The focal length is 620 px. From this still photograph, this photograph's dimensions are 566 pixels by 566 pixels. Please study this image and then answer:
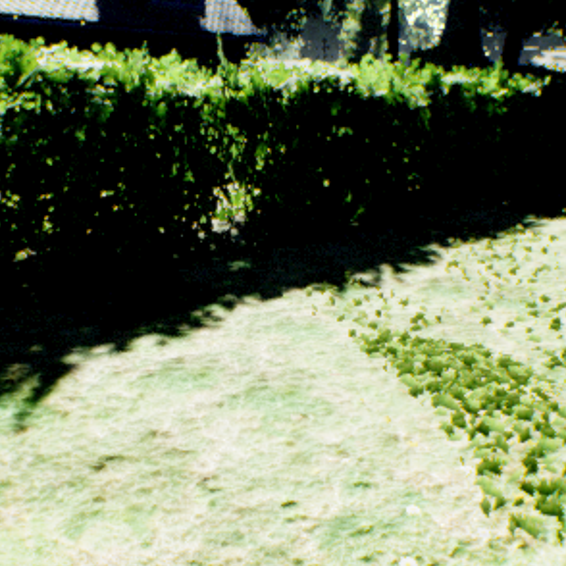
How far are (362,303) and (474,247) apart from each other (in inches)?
126

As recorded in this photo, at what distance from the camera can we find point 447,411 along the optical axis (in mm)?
4408

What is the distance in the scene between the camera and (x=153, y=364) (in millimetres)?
4780

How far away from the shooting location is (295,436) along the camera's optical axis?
13.0 ft

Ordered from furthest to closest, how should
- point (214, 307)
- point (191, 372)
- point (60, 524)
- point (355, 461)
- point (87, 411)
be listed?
point (214, 307) → point (191, 372) → point (87, 411) → point (355, 461) → point (60, 524)

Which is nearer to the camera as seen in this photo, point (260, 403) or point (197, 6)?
point (260, 403)

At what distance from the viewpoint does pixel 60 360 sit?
475 cm

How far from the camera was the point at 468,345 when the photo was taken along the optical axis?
610cm

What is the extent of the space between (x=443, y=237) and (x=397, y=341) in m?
4.43

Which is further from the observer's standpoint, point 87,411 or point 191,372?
point 191,372

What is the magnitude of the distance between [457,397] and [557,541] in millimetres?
1432

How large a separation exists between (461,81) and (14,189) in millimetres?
8114

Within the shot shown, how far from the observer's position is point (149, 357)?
4922 mm

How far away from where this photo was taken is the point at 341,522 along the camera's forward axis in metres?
3.23

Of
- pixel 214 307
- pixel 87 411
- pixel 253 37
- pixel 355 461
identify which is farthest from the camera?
pixel 253 37

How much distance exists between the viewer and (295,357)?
16.7ft

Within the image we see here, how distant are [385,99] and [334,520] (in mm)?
8139

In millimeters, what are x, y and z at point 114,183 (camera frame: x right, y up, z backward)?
(-1946, 1091, -7050)

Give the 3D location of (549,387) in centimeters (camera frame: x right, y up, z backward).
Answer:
(211, -88, -512)

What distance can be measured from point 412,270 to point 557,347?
221 cm

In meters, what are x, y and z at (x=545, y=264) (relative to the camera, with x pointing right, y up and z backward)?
(3.26, 0.16, -8.25)

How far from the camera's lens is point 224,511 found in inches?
131
